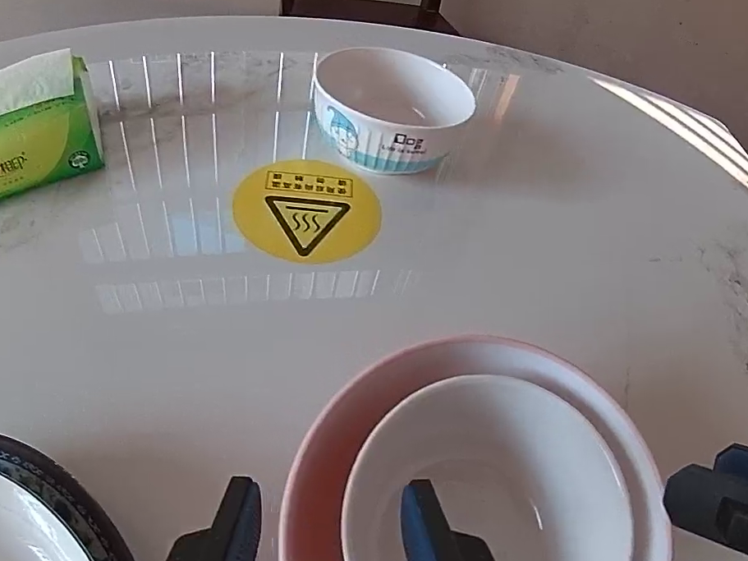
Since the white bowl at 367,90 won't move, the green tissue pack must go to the right in the image to meet it.
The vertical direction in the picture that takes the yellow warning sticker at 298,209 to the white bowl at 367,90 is up.
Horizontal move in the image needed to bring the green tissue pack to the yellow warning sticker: right.
